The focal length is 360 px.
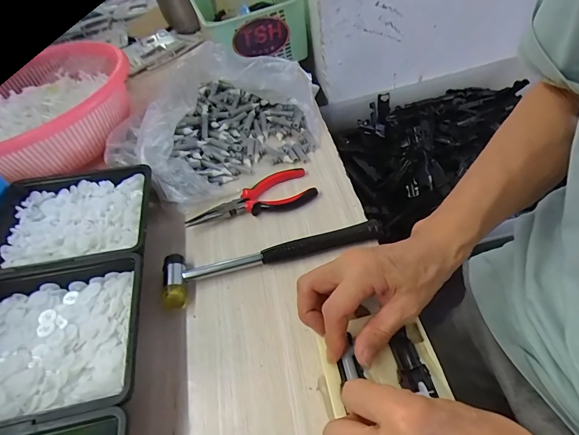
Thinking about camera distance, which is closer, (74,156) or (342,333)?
(342,333)

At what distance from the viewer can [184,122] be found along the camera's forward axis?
20.56 inches

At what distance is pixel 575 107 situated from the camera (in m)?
0.320

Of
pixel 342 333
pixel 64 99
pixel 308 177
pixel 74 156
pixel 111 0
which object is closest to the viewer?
pixel 342 333

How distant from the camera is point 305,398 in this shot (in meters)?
0.299

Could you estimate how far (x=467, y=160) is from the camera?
59.8cm

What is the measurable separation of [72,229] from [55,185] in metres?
0.075

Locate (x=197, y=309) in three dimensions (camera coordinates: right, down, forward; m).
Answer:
(-0.095, 0.096, 0.372)

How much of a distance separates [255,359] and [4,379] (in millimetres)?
207

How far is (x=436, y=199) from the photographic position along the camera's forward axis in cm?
60.3

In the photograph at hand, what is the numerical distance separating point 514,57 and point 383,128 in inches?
10.83

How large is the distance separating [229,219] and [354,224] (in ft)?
0.495

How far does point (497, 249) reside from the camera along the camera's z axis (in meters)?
0.411

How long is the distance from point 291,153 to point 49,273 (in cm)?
31.1

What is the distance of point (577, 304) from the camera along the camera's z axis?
0.288 metres

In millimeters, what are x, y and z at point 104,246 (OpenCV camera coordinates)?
(-208, 32, 402)

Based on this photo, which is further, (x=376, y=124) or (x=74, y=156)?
(x=376, y=124)

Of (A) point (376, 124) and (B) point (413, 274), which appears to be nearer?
(B) point (413, 274)

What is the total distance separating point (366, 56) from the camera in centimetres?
64.1

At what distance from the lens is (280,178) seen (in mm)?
465

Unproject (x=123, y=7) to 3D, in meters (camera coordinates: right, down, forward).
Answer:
(-0.487, -0.613, 1.046)

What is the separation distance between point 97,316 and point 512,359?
0.401 m

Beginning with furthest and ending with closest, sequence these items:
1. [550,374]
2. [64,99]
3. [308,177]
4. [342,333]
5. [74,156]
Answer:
1. [64,99]
2. [74,156]
3. [308,177]
4. [550,374]
5. [342,333]
